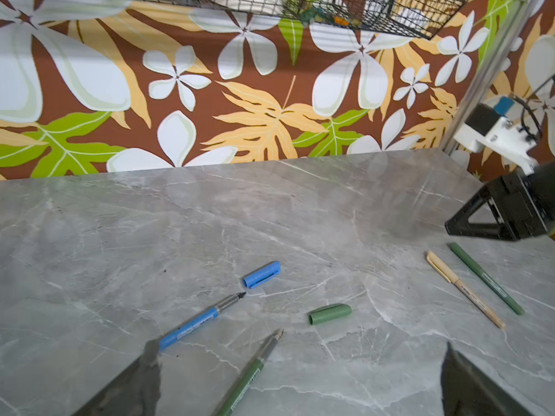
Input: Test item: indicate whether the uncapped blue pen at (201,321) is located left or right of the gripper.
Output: left
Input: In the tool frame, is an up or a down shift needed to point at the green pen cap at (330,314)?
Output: down
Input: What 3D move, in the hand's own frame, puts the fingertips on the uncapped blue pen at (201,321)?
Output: 11.4 cm left, 17.1 cm down, 17.7 cm forward
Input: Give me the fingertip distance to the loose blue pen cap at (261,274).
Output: approximately 30.1 cm
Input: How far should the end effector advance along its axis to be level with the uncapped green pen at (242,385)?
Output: approximately 12.1 cm
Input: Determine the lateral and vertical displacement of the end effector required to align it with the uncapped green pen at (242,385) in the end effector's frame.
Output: 5.9 cm left, 19.6 cm down
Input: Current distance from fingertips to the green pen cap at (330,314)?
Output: approximately 28.5 cm
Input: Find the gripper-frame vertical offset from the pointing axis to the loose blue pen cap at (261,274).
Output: 16.3 cm down
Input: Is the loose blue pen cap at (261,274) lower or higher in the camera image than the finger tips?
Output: higher
